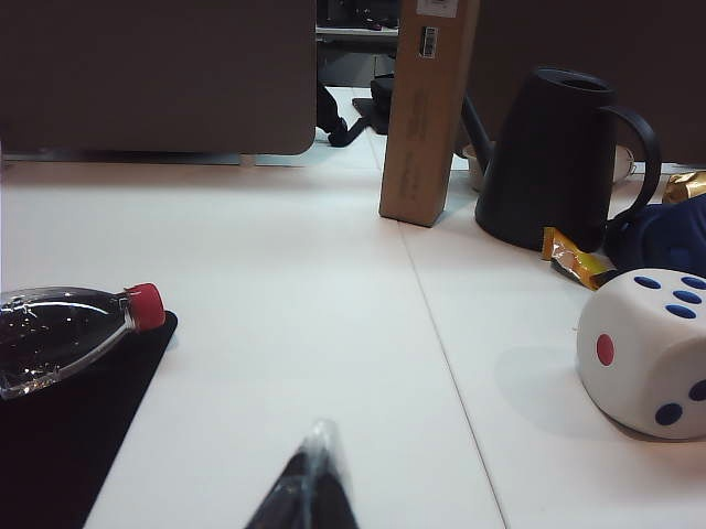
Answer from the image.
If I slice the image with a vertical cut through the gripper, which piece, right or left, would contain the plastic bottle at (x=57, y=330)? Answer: left
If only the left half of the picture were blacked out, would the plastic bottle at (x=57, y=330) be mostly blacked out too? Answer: yes
